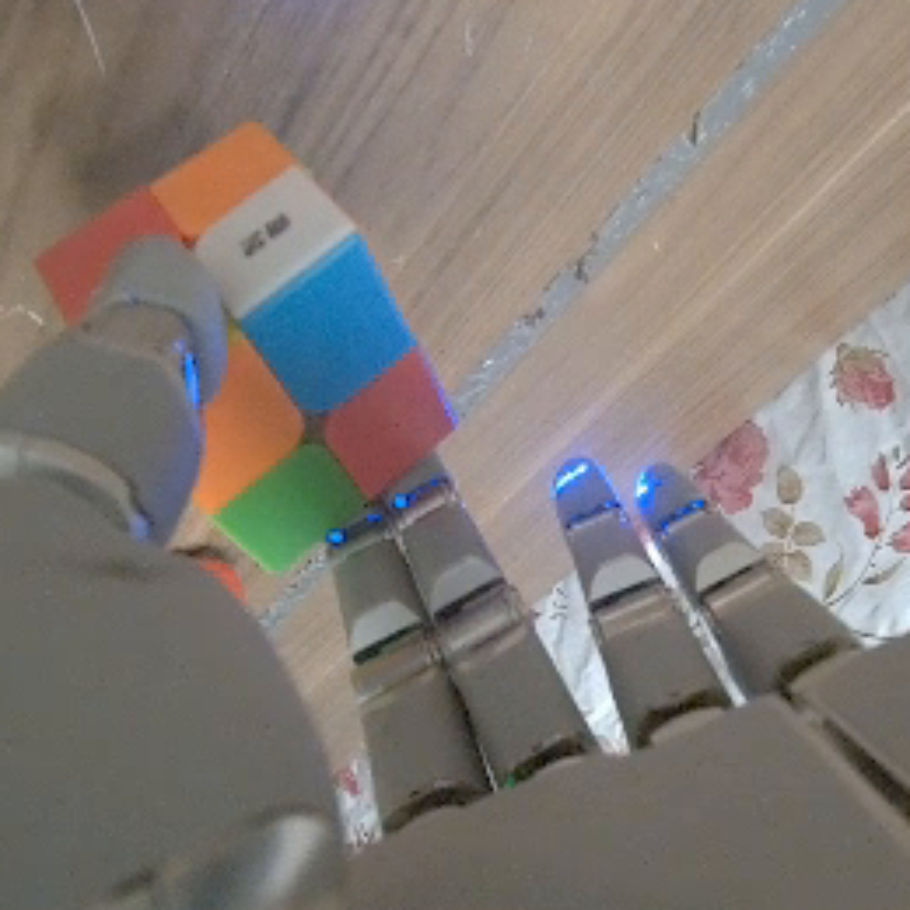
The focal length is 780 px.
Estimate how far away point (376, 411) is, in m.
0.15
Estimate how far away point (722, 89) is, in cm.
26.0
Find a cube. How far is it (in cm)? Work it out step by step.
Pixel: (302, 498)
Endpoints: (243, 547), (339, 471)
Apparent span = √((339 - 243)² + (547 - 471)²) = 122 px
Physical span ≈ 2.3 cm
Depth = focal length · physical span / apparent span = 780 · 2.3 / 122 = 14.7 cm
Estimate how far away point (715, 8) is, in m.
0.23
